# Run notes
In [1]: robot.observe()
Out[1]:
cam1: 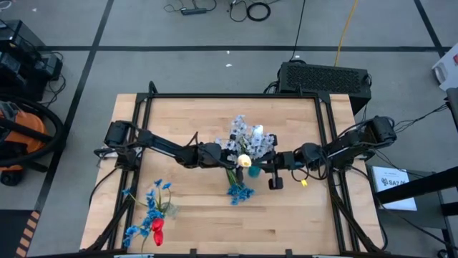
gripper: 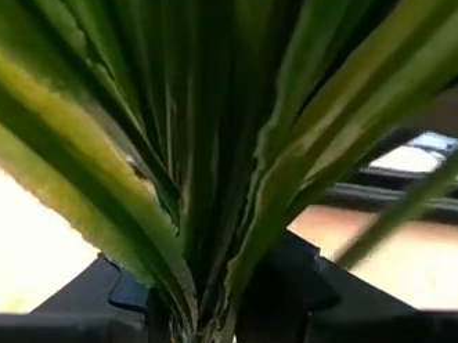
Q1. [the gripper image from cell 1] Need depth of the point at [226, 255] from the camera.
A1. 7.9 centimeters.

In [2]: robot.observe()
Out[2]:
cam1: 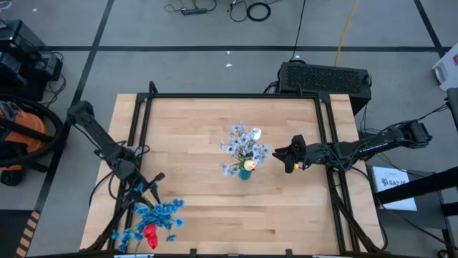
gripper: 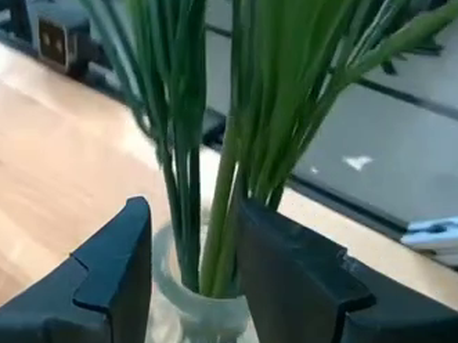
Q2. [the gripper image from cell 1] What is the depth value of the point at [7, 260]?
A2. 35.0 centimeters.

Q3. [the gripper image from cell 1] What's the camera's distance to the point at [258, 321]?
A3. 7.9 centimeters.

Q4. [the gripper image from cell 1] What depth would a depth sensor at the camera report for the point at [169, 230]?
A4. 7.3 centimeters.

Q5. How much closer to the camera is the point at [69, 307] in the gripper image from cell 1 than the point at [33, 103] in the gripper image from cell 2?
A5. 32.4 centimeters.

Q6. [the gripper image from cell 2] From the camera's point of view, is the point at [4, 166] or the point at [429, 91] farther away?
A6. The point at [429, 91].

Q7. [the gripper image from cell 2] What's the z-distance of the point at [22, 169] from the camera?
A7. 31.4 centimeters.

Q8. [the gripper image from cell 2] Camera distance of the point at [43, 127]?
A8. 35.4 centimeters.

